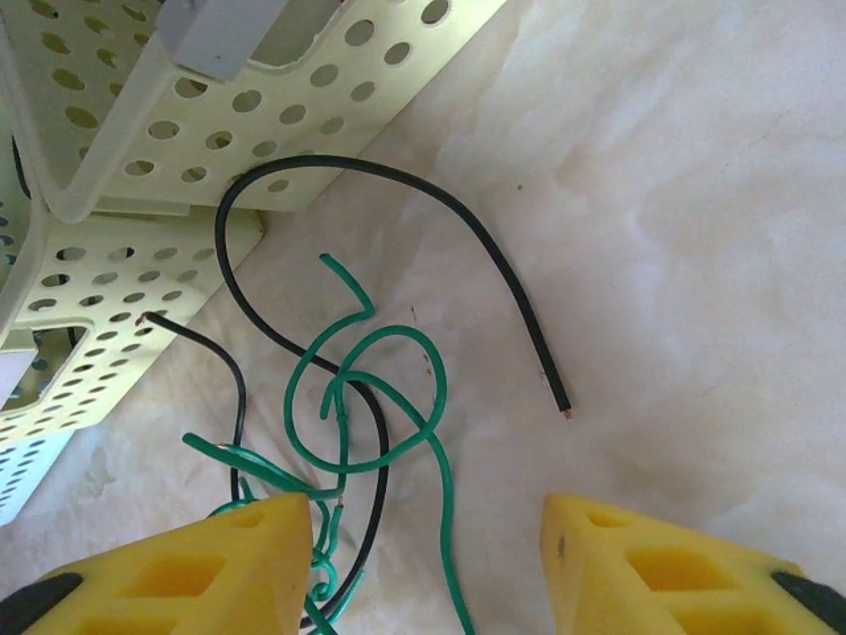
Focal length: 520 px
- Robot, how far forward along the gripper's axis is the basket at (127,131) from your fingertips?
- 4.7 cm
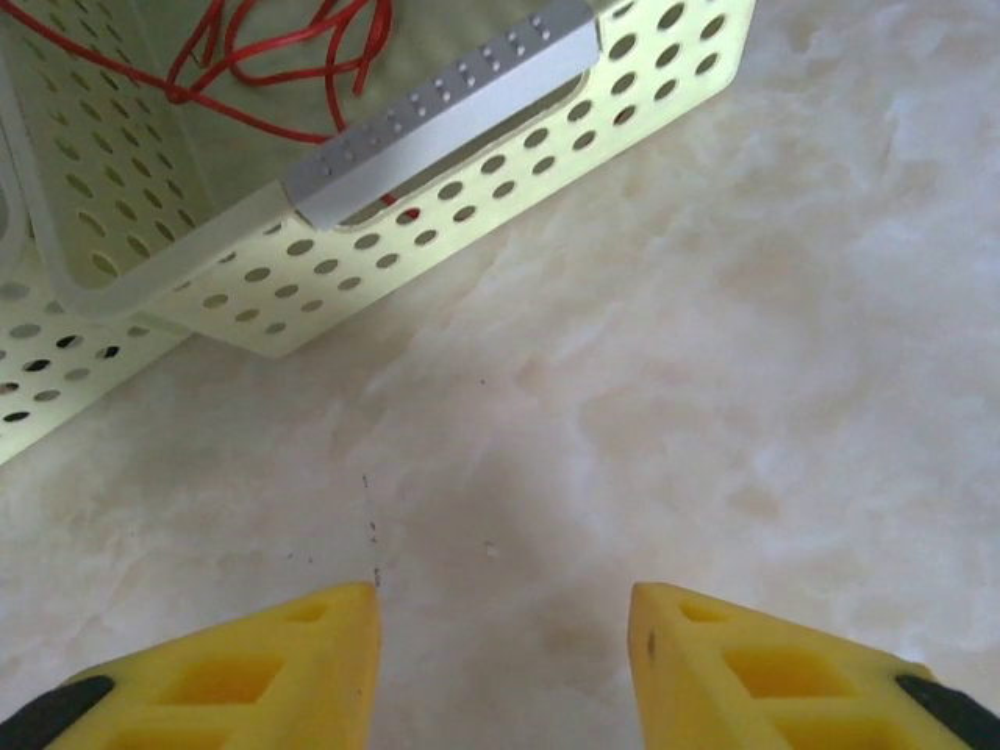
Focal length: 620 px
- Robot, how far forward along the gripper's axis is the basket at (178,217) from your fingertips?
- 15.3 cm
